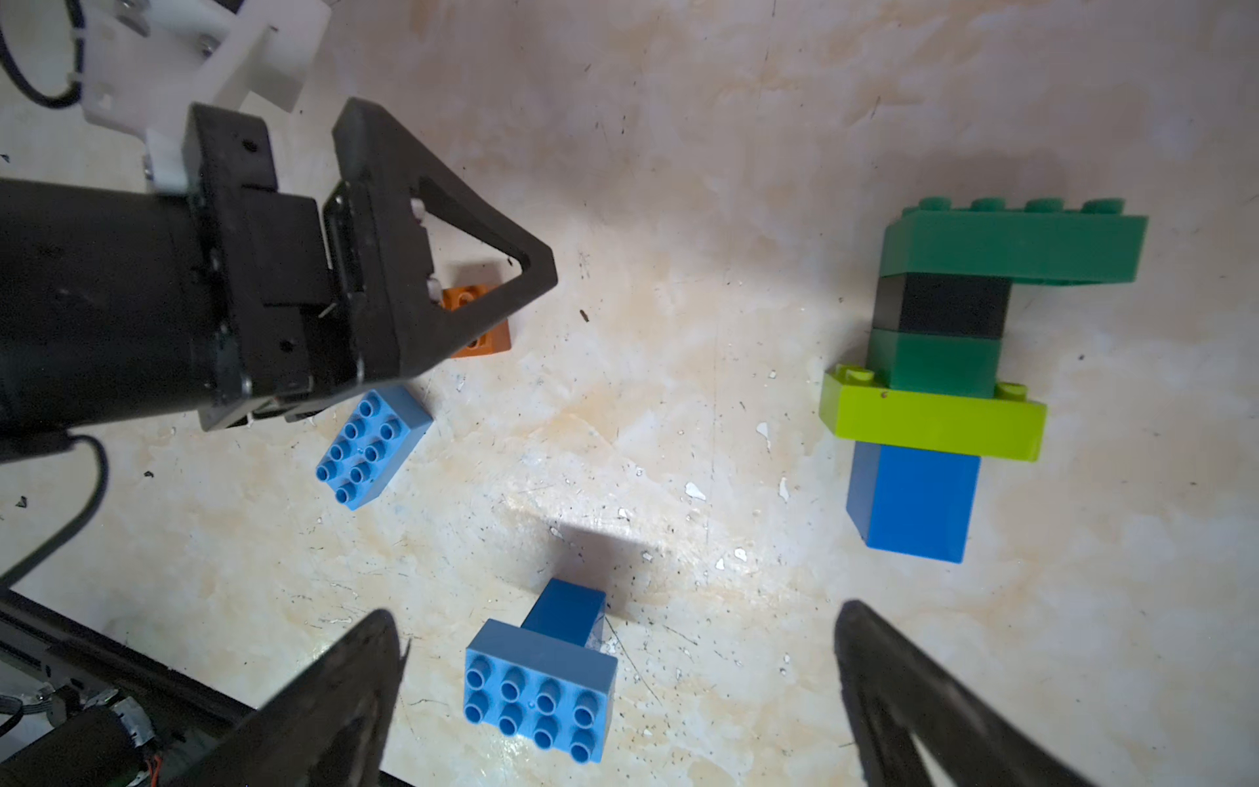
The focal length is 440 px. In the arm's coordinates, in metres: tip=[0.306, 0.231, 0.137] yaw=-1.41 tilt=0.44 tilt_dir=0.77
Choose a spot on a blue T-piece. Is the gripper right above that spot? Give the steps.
Blue T-piece: at (545, 680)
Going straight down, the gripper lands at: (684, 464)
Gap right in the image: about -0.049 m
Gap up in the image: about -0.074 m
Image right, in the arm's axes = (cos(yaw), sin(yaw)) = (cos(-1.41), sin(-1.41)) = (0.160, -0.987)
Image up, in the arm's axes = (-sin(yaw), cos(yaw)) = (0.987, 0.160)
Move = gap right * image right + gap up * image up = -0.049 * (0.160, -0.987) + (-0.074) * (0.987, 0.160) = (-0.081, 0.037) m
Goal = tip + move = (0.306, 0.231) + (-0.081, 0.037) = (0.225, 0.268) m
Length of the move = sqrt((-0.081)^2 + 0.037^2) = 0.089 m
Lined up (within 0.02 m)? 0.089 >= 0.02, so no
